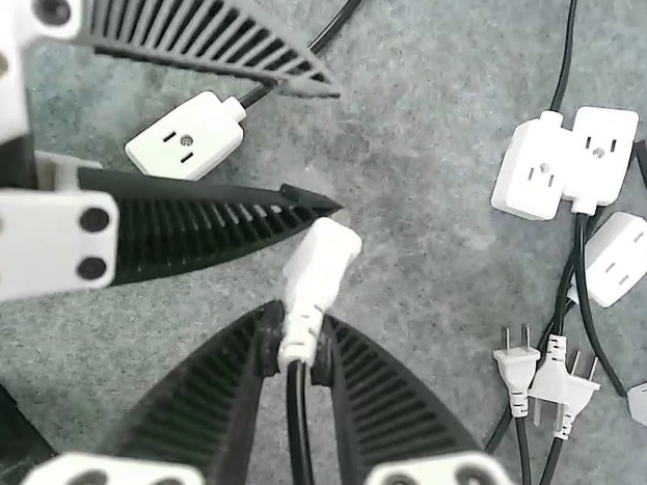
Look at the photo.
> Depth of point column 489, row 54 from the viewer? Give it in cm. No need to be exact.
25
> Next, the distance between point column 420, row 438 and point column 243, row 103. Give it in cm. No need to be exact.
19
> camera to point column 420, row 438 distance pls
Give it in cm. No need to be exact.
8
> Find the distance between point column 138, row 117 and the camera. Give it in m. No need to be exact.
0.23
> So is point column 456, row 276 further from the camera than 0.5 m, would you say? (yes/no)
No
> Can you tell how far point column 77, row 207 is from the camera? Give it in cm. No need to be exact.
9
